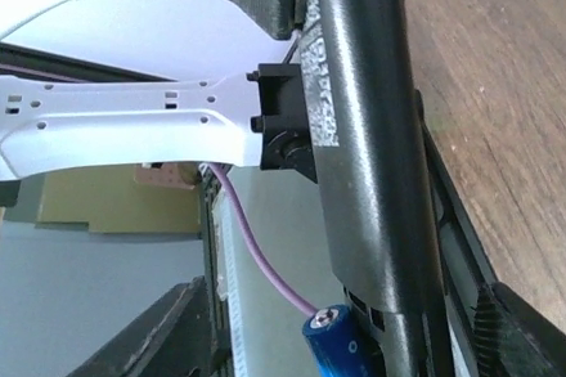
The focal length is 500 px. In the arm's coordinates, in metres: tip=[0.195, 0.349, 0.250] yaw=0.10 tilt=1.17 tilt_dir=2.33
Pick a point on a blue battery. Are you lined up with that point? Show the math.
Blue battery: pixel (341, 349)
Going straight down, the gripper lands at: (363, 312)
Error right in the image ≈ 0.000 m
Error up in the image ≈ -0.007 m
Image right, in the arm's axes = (cos(yaw), sin(yaw)) = (cos(0.10), sin(0.10)) = (0.995, 0.100)
Image up, in the arm's axes = (-sin(yaw), cos(yaw)) = (-0.100, 0.995)
Move = error right * image right + error up * image up = 0.000 * (0.995, 0.100) + (-0.007) * (-0.100, 0.995) = (0.001, -0.007) m
New position = tip + move = (0.195, 0.349) + (0.001, -0.007) = (0.196, 0.342) m
Length of the move = sqrt(0.001^2 + (-0.007)^2) = 0.007 m
Lined up (within 0.02 m)? 0.007 < 0.02, so yes
